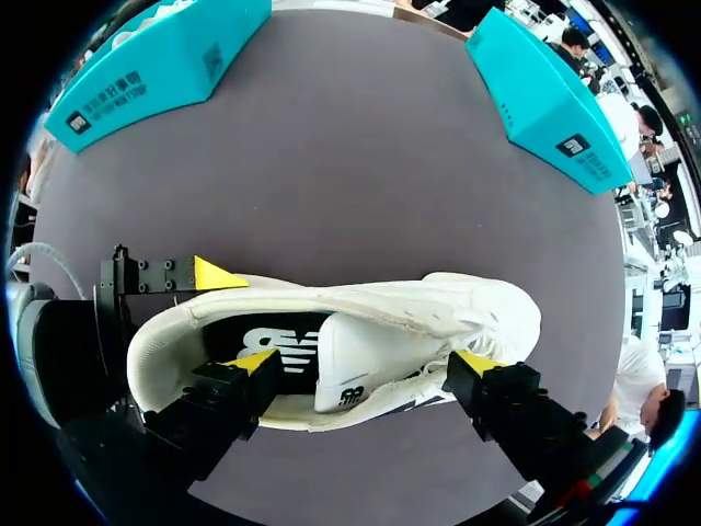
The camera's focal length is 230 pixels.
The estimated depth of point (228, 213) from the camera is 168 mm.
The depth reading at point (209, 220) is 164 mm.
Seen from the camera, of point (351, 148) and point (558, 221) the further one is point (558, 221).
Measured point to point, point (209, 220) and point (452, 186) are 238 mm apart.
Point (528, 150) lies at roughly 264 mm from the camera.
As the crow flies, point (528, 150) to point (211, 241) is 435 mm.
